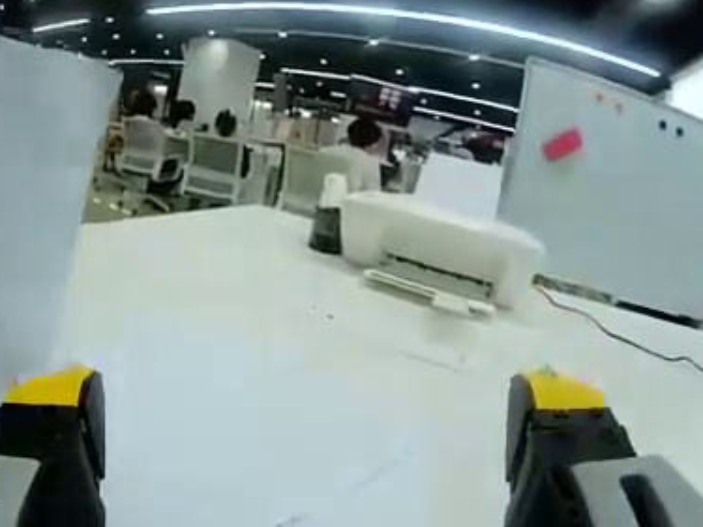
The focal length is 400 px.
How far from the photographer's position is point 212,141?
2797 millimetres

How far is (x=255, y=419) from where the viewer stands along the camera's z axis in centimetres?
32.6

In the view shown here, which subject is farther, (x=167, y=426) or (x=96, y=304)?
(x=96, y=304)

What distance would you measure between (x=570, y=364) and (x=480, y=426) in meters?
0.275

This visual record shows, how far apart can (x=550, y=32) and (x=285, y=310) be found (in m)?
4.118

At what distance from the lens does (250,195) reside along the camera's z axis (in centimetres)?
340.8

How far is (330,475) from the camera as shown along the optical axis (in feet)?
0.930

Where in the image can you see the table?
(642, 394)

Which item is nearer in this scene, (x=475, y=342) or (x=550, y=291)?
(x=475, y=342)

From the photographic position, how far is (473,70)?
4586 mm

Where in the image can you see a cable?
[668,359]

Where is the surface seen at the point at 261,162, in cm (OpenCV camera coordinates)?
(-81.7, -91.8, 344.7)

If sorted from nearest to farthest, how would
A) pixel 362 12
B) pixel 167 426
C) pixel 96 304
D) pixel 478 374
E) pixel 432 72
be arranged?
1. pixel 167 426
2. pixel 96 304
3. pixel 478 374
4. pixel 362 12
5. pixel 432 72

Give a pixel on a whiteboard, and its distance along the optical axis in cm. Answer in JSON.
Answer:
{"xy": [621, 197], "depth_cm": 91.5}

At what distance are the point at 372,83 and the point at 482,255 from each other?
2595 millimetres

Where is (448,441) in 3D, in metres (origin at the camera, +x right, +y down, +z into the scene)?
(0.098, 0.176, 0.352)

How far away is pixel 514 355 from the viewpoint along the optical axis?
56.5 centimetres

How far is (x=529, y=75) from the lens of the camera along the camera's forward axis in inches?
36.35

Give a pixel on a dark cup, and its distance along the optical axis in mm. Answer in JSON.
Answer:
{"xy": [325, 231], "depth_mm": 877}

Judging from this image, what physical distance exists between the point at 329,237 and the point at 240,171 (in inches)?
91.55

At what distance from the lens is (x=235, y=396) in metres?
0.348

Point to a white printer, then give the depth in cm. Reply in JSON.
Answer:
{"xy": [439, 254], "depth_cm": 79.0}
